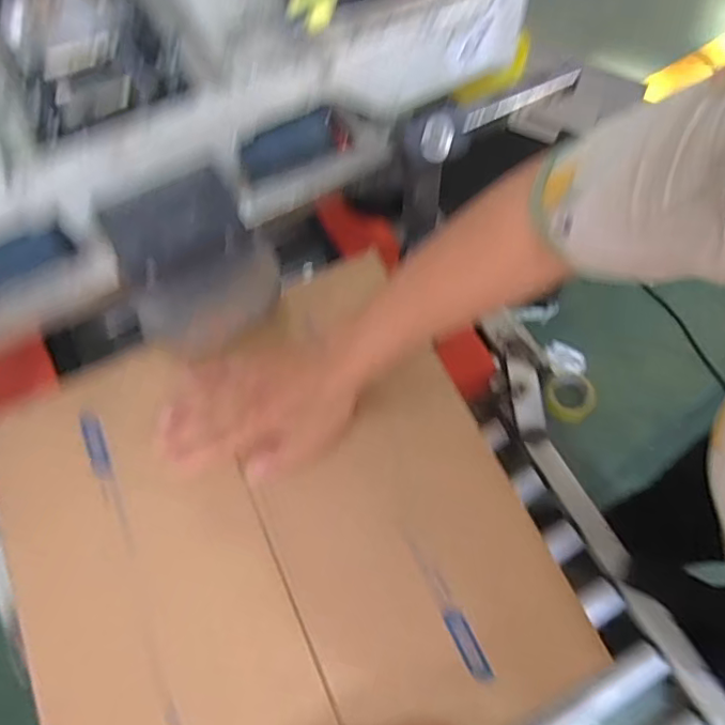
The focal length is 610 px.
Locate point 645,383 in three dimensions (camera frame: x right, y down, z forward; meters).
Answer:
(0.634, 0.046, 1.317)

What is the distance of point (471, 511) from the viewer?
1.473ft

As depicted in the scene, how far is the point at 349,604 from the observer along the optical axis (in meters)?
0.437

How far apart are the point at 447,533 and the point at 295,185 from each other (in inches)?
11.07

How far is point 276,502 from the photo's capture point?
45.8 cm

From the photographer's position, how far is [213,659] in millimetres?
422

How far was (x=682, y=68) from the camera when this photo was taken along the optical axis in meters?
1.662

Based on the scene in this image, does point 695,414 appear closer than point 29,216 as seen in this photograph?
No

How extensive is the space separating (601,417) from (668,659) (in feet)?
2.315

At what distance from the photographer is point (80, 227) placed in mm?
459

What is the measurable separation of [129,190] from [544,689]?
449 mm

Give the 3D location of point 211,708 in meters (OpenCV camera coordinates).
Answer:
(-0.095, 0.220, 0.413)

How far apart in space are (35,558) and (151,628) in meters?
0.104

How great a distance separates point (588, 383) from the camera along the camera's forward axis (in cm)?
130.5

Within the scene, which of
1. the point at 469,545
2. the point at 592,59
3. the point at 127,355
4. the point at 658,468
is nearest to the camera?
the point at 469,545

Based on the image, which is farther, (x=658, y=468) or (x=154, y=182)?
(x=658, y=468)

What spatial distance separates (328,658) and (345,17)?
458 millimetres

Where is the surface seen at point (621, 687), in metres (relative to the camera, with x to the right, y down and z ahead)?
(0.275, 0.341, 0.641)

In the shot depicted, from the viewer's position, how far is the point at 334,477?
1.505 ft

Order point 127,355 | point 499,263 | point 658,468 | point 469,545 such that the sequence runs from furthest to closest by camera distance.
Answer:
point 658,468 → point 127,355 → point 469,545 → point 499,263

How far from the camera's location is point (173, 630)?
429 mm

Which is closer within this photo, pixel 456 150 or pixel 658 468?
pixel 456 150

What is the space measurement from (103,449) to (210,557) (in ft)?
0.394
